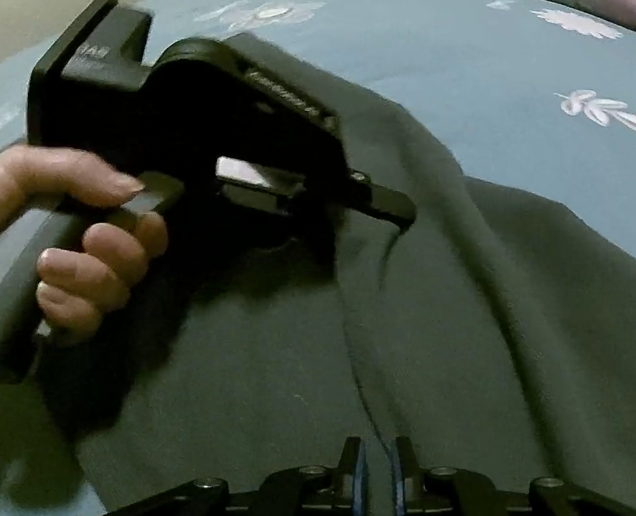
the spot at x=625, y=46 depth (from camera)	532 millimetres
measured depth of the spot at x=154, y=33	717 millimetres
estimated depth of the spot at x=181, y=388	172 millimetres
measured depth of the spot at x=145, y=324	194 millimetres
